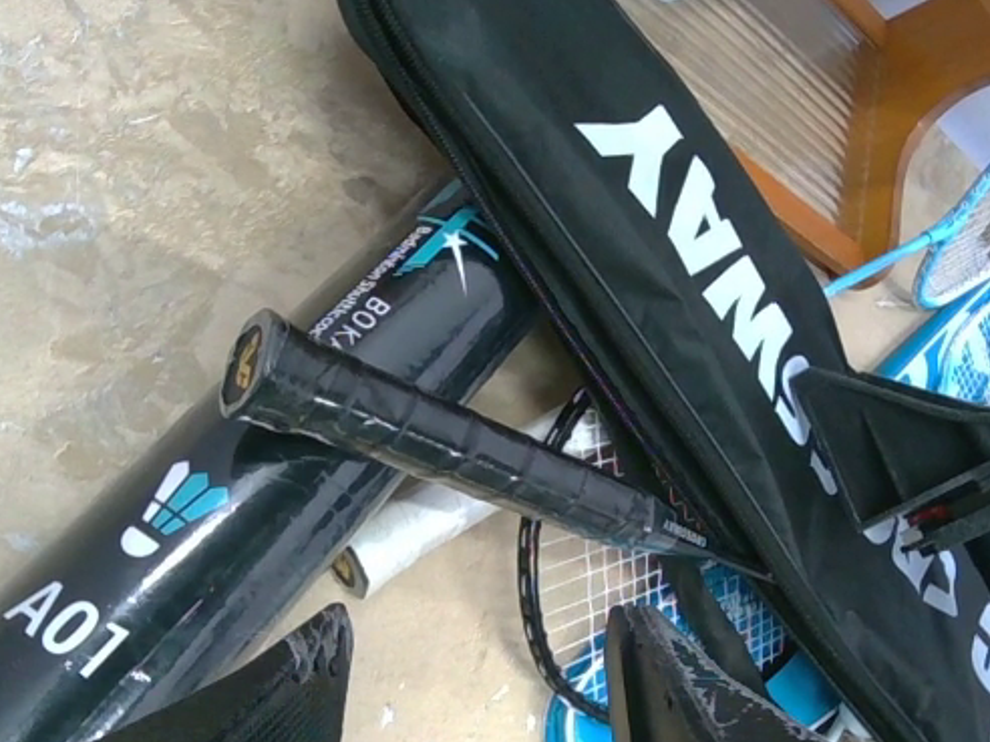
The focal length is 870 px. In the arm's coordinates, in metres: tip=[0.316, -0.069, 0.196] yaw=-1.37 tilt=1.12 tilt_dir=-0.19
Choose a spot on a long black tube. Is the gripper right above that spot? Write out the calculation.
Long black tube: at (166, 580)
Where the gripper would land: (241, 617)
Offset right in the image: about -0.024 m
Offset up in the image: about 0.010 m
Image right, in the arm's axes = (cos(yaw), sin(yaw)) = (cos(-1.37), sin(-1.37)) = (0.199, -0.980)
Image up, in the arm's axes = (-sin(yaw), cos(yaw)) = (0.980, 0.199)
Move = offset right * image right + offset up * image up = -0.024 * (0.199, -0.980) + 0.010 * (0.980, 0.199) = (0.005, 0.026) m
Target = tip + move = (0.316, -0.069) + (0.005, 0.026) = (0.321, -0.043) m
Distance to move = sqrt(0.005^2 + 0.026^2) = 0.026 m
Lined up (within 0.02 m)? 0.026 >= 0.02, so no
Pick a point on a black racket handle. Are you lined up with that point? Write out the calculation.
Black racket handle: at (308, 391)
Where the gripper would land: (241, 617)
Offset right in the image: about -0.003 m
Offset up in the image: about 0.056 m
Image right, in the arm's axes = (cos(yaw), sin(yaw)) = (cos(-1.37), sin(-1.37)) = (0.199, -0.980)
Image up, in the arm's axes = (-sin(yaw), cos(yaw)) = (0.980, 0.199)
Move = offset right * image right + offset up * image up = -0.003 * (0.199, -0.980) + 0.056 * (0.980, 0.199) = (0.054, 0.014) m
Target = tip + move = (0.316, -0.069) + (0.054, 0.014) = (0.370, -0.055) m
Distance to move = sqrt(0.054^2 + 0.014^2) = 0.056 m
Lined up (within 0.02 m)? 0.056 >= 0.02, so no
